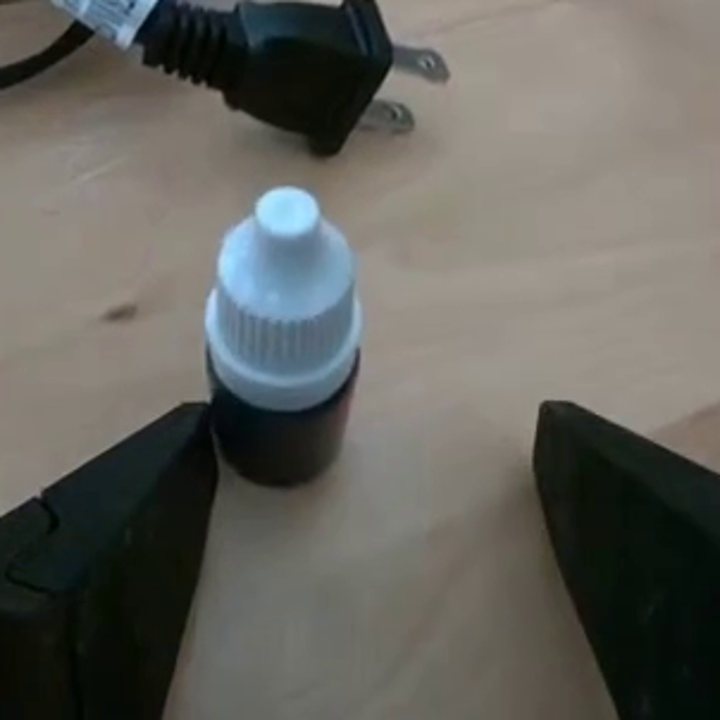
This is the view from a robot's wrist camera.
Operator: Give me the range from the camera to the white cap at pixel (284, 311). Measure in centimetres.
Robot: ~7.8 centimetres
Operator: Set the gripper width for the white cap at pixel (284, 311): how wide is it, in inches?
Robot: ~0.6 inches
